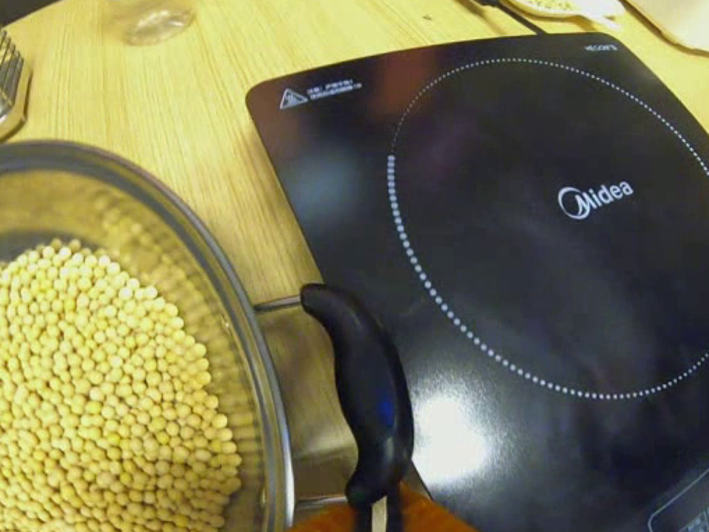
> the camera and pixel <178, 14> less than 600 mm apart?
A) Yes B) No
A)
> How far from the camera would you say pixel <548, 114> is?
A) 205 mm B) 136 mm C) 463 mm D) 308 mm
A)
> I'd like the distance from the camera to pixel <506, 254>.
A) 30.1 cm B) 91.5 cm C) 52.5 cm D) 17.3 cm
D)
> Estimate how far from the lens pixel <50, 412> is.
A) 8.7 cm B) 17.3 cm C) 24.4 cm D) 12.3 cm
B)
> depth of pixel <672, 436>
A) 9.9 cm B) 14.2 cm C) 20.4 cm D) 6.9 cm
B)
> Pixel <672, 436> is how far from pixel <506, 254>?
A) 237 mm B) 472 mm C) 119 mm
C)
